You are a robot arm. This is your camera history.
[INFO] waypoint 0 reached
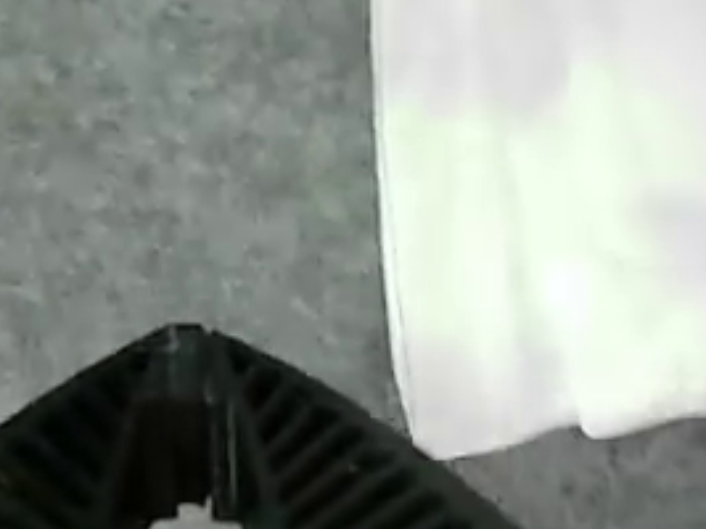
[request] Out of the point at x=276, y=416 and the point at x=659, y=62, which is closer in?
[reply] the point at x=276, y=416
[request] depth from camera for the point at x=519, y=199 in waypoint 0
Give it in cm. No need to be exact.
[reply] 18 cm
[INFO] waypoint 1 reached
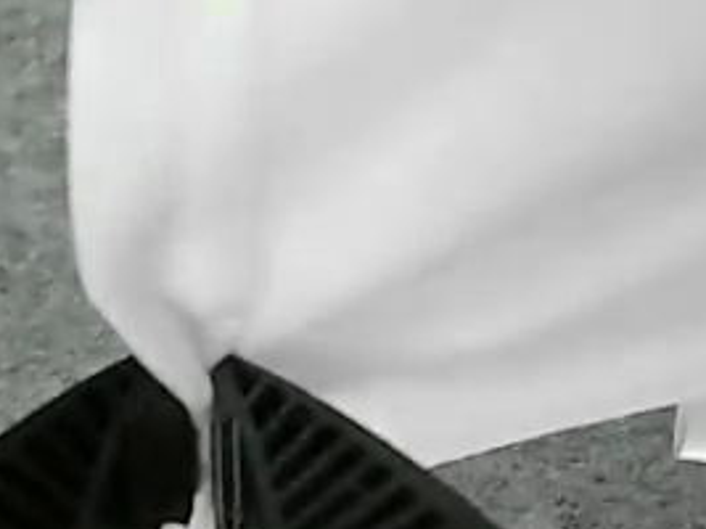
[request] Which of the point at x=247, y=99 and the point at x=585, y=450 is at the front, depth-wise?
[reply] the point at x=247, y=99
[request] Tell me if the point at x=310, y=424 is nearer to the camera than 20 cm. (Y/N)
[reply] Y
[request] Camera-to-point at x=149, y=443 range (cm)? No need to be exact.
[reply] 11 cm
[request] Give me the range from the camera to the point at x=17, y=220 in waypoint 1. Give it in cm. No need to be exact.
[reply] 14 cm
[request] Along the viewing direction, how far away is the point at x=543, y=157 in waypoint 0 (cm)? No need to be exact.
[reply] 17 cm
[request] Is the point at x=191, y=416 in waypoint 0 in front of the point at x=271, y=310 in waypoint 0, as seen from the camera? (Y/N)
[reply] Y
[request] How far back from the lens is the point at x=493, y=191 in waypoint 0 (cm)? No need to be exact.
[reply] 17 cm
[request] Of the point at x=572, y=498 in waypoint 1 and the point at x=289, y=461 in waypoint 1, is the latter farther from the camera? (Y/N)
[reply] N
